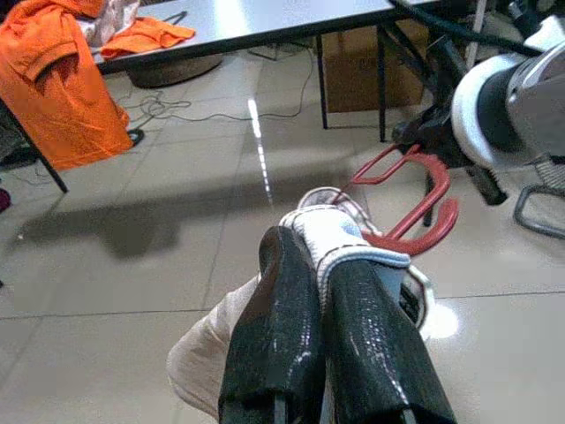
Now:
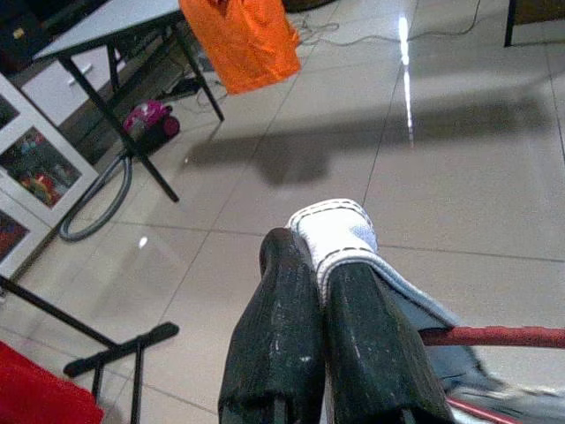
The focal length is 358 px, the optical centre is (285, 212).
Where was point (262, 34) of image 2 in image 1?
[88, 114]
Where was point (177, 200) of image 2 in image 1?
[3, 285]
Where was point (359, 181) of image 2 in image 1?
[208, 247]
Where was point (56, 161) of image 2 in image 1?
out of view
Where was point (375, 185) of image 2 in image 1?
[223, 251]
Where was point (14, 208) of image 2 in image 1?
out of view
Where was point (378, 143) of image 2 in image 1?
[225, 210]
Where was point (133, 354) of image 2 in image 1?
out of view
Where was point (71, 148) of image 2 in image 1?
out of view
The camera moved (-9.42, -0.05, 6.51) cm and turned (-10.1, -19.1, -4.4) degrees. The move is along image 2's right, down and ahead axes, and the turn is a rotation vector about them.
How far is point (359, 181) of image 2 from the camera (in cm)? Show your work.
In image 1: (208, 247)
Lens distortion: small
Corrected for the turn = (208, 247) rotated by (10.1, 19.1, 4.4) degrees = (329, 182)
Disparity in x = 329 - 359 = -30 px
Pixels from centre = 329 - 285 = 44 px
Depth = (focal length × move right - pixels from centre × move ahead) / disparity = (358 × (-9.42) - 44 × 6.51) / (-30) = (-3372.36 - 286.44) / (-30) = -3658.8 / (-30) = 122.0 cm
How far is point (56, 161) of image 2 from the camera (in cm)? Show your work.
In image 1: out of view, so can't triangulate
Depth ≈ 157.1 cm
